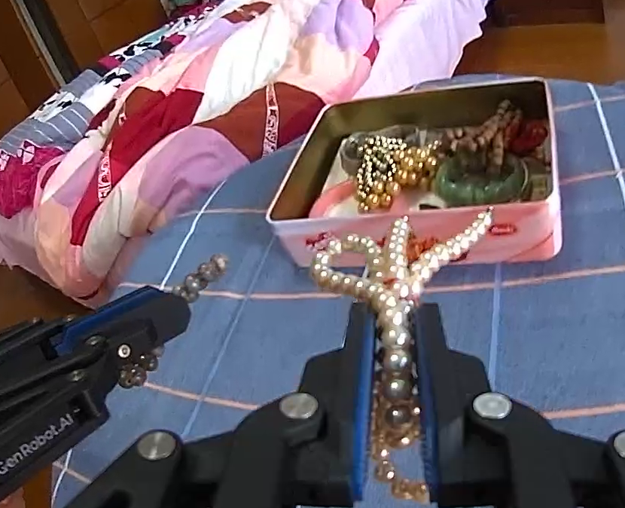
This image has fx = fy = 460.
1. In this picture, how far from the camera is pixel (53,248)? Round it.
Somewhere near 97 cm.
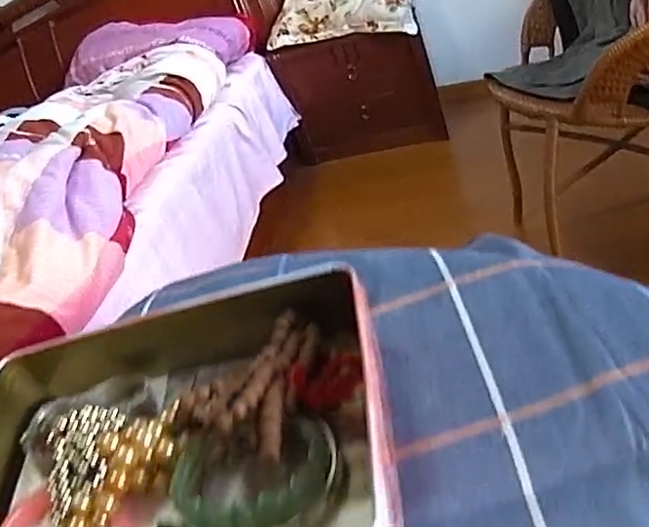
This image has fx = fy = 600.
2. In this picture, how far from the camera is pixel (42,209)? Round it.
Somewhere near 82 cm.
